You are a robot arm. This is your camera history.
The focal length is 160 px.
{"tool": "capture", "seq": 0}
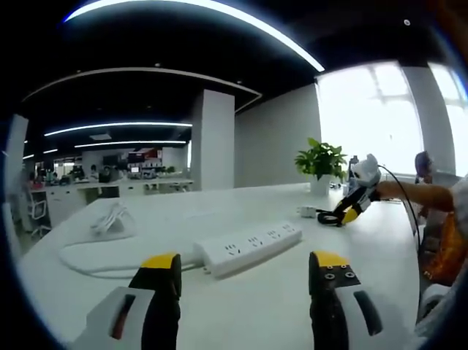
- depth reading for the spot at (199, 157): 3.08 meters
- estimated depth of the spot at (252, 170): 3.62 meters
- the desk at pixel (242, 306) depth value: 0.13 meters
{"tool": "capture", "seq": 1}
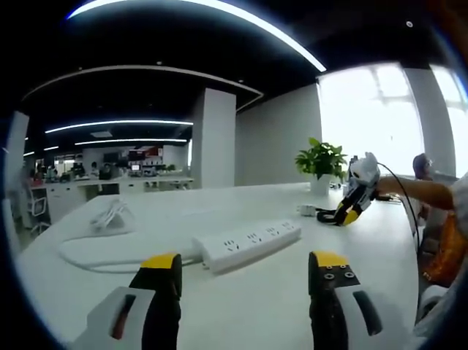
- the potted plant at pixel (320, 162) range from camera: 0.88 meters
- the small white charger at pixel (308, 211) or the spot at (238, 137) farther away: the spot at (238, 137)
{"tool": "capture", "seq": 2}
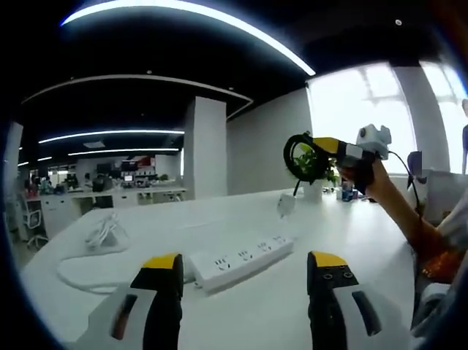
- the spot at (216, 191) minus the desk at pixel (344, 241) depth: 3.08 meters
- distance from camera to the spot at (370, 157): 0.22 meters
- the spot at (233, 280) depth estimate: 0.21 meters
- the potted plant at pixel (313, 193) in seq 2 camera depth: 0.91 meters
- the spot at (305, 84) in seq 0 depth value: 2.27 meters
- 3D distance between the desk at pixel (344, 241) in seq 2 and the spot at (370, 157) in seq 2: 0.21 meters
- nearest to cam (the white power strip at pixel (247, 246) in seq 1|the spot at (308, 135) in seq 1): the white power strip at pixel (247, 246) in seq 1
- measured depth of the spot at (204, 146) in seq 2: 3.11 meters
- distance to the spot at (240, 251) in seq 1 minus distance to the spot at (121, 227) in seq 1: -0.07 meters
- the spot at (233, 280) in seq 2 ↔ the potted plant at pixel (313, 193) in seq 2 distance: 0.85 meters
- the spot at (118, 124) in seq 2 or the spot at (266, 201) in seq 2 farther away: the spot at (118, 124) in seq 2
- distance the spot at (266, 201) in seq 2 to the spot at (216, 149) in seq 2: 2.63 meters
